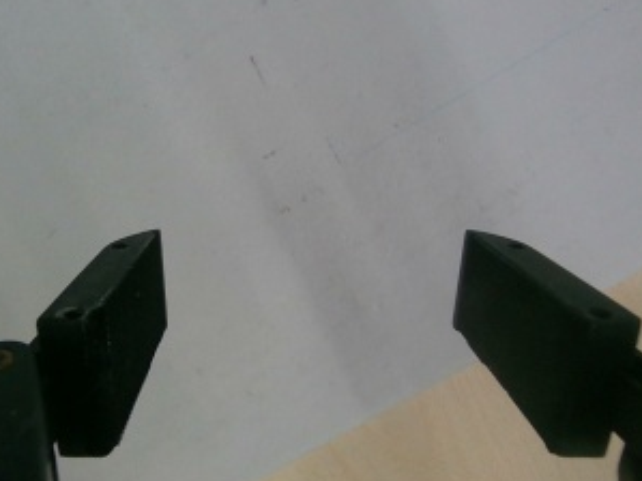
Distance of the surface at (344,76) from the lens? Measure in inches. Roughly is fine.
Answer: 9
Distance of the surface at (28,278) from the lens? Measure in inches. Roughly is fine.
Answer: 8
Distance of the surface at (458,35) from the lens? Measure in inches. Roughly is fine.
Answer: 9
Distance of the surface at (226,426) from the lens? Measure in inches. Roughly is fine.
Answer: 9
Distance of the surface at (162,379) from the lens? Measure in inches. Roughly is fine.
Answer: 9
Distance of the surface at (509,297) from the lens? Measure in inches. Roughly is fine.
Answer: 4
